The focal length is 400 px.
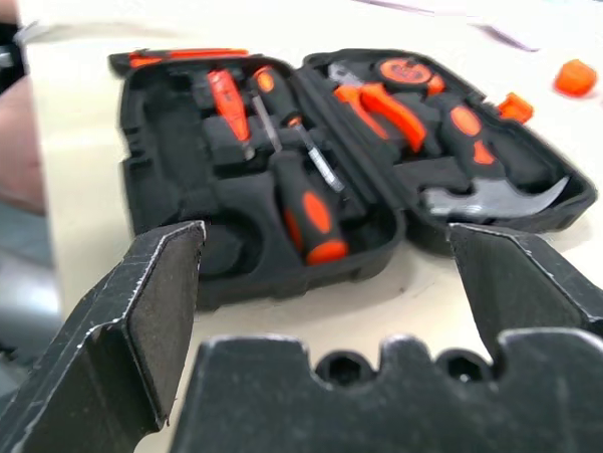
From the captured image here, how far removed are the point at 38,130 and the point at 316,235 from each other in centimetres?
23.8

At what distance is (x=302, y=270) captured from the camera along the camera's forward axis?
0.194 meters

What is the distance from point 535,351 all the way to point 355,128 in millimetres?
248

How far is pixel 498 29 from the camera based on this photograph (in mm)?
565

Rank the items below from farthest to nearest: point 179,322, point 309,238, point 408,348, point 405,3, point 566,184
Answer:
1. point 405,3
2. point 566,184
3. point 309,238
4. point 179,322
5. point 408,348

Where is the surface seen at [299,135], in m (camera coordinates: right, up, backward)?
(-0.001, 0.065, -0.280)

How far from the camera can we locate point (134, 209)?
0.209 m

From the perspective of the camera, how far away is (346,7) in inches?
22.21

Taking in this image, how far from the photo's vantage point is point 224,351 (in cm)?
5.2

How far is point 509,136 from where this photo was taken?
0.310 m

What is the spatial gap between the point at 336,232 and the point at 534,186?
0.517ft

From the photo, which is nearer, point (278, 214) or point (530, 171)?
point (278, 214)

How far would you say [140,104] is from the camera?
0.289m

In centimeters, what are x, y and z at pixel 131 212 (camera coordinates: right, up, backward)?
(-8.9, 0.7, -20.7)

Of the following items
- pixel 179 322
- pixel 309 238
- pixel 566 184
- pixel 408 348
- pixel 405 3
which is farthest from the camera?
pixel 405 3

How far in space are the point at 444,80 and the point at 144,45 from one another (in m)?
0.308

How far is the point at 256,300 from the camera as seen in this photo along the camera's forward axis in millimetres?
197

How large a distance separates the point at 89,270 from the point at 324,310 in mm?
123

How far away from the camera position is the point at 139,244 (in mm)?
75

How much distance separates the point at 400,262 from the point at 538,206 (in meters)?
0.098

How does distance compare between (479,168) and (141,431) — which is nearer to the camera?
(141,431)

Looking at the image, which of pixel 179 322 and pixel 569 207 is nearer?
pixel 179 322

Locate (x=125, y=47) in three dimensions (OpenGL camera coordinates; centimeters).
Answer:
(-18.3, 18.6, -40.7)
